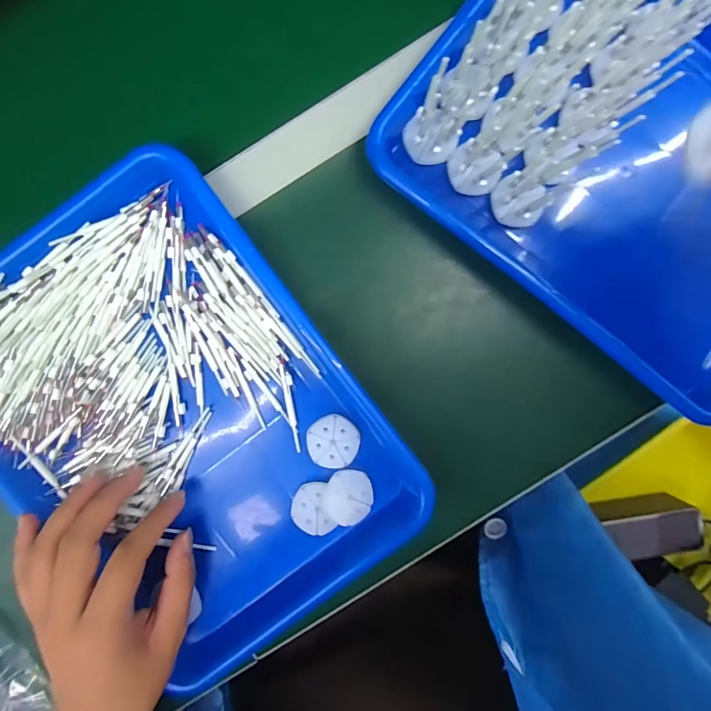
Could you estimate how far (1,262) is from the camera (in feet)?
0.842

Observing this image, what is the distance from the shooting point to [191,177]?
266 millimetres

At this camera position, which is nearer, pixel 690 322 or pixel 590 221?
pixel 690 322

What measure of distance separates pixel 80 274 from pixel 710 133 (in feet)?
1.262

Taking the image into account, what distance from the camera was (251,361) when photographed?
0.982 feet

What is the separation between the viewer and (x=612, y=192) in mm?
379

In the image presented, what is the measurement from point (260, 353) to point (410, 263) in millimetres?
136

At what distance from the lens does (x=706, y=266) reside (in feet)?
1.116

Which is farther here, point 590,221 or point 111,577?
point 590,221

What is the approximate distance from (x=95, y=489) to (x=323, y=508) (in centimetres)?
15.8

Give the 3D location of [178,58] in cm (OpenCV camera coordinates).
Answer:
(-26.0, -43.5, 55.5)

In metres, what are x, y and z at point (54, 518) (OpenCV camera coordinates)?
(-0.196, 0.105, 0.258)

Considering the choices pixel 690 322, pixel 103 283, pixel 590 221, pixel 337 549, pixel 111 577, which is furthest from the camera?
pixel 590 221

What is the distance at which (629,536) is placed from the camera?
521 millimetres

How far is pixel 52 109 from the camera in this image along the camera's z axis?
22.17 inches

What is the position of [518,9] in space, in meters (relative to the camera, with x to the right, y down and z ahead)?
(0.110, -0.237, 0.274)

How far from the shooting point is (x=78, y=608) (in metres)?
0.240

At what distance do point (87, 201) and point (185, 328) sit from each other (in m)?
0.108

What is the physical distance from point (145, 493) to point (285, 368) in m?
0.140

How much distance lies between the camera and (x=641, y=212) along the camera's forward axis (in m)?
0.369

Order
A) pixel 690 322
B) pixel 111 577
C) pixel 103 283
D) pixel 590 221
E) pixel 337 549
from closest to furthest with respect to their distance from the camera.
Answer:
1. pixel 111 577
2. pixel 103 283
3. pixel 337 549
4. pixel 690 322
5. pixel 590 221

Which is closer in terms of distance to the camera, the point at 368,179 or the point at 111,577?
the point at 111,577

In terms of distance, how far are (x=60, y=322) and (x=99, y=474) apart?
0.111 m
